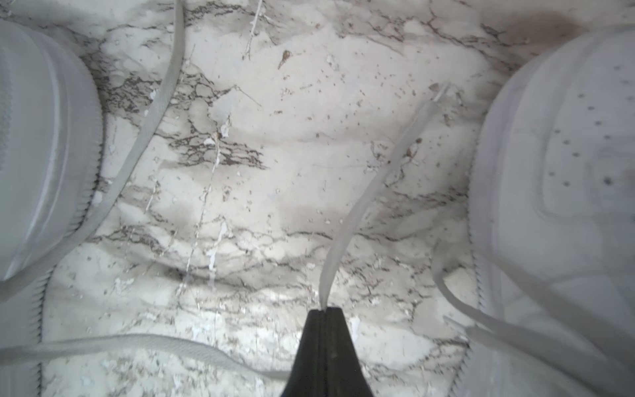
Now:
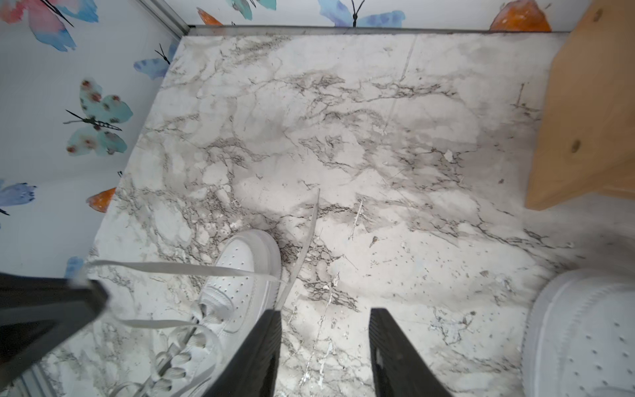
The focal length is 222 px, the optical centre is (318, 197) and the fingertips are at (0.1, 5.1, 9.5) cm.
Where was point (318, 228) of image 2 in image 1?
[187, 45]
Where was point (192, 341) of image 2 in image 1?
out of view
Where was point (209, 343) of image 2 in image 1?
out of view
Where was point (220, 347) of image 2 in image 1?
out of view
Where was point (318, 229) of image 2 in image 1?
[188, 48]
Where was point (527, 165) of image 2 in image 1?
out of view
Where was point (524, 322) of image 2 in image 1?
[474, 140]
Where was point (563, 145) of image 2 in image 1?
out of view
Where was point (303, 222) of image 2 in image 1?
[156, 37]
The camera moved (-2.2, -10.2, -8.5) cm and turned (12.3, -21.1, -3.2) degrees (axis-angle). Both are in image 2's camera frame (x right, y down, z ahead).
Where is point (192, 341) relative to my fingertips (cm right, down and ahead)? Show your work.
In image 1: out of view, so can't triangulate
Depth ≈ 20.9 cm
Right of the camera ≈ -11.9 cm
Down from the camera ≈ 12.7 cm
From the fingertips = (right, down, depth) − fingertips = (-11.9, 12.7, 20.9) − (0.1, 5.1, 9.5) = (-12.0, 7.6, 11.4) cm
Is that point where the fingertips would close? no
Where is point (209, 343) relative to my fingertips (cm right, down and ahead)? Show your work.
In image 1: out of view, so can't triangulate
Depth ≈ 21.8 cm
Right of the camera ≈ -10.8 cm
Down from the camera ≈ 13.4 cm
From the fingertips = (right, down, depth) − fingertips = (-10.8, 13.4, 21.8) − (0.1, 5.1, 9.5) = (-10.9, 8.3, 12.3) cm
Is that point where the fingertips would close? no
